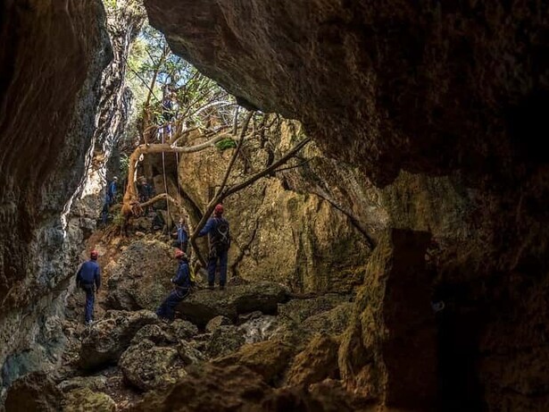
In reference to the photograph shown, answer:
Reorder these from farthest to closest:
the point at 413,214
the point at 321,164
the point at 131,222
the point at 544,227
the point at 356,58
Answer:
the point at 131,222 > the point at 321,164 > the point at 413,214 > the point at 356,58 > the point at 544,227

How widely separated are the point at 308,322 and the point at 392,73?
5276 mm

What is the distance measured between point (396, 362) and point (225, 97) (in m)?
13.0

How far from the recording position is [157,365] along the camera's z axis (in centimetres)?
697

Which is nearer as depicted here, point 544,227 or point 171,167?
point 544,227

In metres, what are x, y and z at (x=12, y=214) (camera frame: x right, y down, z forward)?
(-2.53, 0.08, 4.71)

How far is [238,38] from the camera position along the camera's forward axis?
18.0 feet

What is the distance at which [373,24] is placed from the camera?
3.39m

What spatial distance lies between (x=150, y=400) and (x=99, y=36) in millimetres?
3957

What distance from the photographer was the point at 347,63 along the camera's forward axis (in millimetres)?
3823

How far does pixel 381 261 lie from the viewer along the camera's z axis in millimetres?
3484

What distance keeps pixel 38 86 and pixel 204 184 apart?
12.9m

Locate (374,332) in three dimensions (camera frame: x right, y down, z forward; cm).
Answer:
(64, 82, 334)

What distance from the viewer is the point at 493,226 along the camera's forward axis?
3250 mm

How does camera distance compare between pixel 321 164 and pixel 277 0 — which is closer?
pixel 277 0

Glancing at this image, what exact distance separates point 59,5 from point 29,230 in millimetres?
2270

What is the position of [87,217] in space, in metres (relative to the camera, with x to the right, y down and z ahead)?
(-4.04, 0.25, 10.63)

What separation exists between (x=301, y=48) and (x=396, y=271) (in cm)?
219

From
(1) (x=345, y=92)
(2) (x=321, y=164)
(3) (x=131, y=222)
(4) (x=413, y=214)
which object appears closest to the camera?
(1) (x=345, y=92)

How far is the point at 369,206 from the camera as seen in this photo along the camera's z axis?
10146 mm

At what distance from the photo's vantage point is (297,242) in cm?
1241

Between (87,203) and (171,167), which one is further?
(171,167)

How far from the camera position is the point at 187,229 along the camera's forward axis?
1573 centimetres
